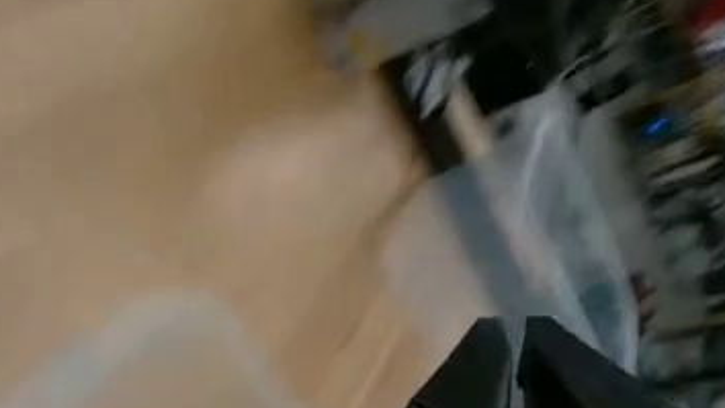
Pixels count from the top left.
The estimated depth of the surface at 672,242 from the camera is 449.1 cm.
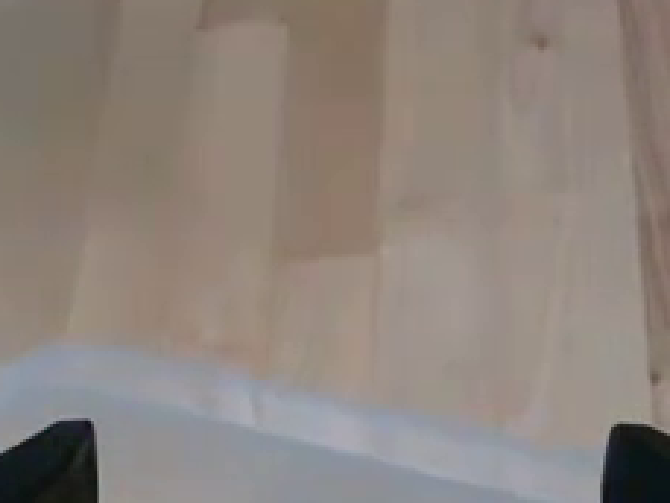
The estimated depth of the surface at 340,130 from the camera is 41.6 cm.
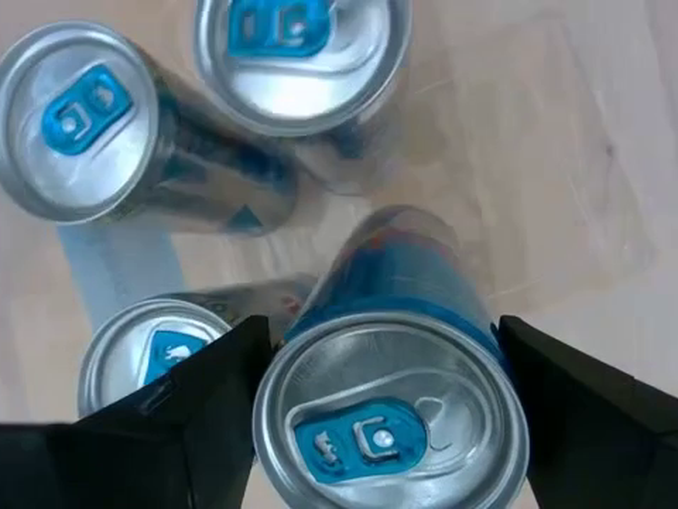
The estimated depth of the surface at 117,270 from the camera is 25.3 cm.
